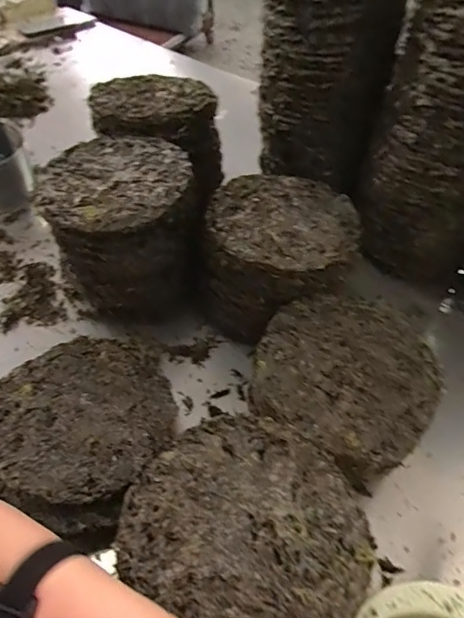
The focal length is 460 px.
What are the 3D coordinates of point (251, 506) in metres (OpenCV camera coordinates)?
(0.016, 0.167, 0.385)

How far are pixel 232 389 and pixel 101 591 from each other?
354mm

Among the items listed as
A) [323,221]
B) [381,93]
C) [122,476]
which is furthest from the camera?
[381,93]

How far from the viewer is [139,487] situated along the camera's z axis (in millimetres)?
393

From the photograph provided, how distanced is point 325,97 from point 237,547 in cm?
61.2

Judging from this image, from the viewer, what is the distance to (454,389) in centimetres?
61.5

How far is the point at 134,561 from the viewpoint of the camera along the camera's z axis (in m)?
0.355

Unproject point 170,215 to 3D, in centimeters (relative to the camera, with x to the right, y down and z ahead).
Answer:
(-7.8, -11.7, 57.2)

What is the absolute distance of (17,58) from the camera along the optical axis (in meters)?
1.257

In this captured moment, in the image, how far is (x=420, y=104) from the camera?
1.888 ft

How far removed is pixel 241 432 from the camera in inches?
16.99

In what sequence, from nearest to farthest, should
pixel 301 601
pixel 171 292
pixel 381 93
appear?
pixel 301 601, pixel 171 292, pixel 381 93

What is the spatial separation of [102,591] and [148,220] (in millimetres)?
391

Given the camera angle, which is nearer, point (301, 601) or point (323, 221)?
point (301, 601)

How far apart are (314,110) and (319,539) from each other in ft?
1.918

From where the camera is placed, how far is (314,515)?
383 millimetres

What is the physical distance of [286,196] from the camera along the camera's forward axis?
0.627 metres

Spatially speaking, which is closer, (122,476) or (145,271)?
(122,476)

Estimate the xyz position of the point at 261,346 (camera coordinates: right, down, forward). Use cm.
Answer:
(3.3, 4.2, 51.0)

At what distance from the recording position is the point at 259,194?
0.619 m

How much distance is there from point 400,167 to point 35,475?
0.593 meters

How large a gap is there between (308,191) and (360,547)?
0.448 m

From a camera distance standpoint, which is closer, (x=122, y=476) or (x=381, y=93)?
(x=122, y=476)
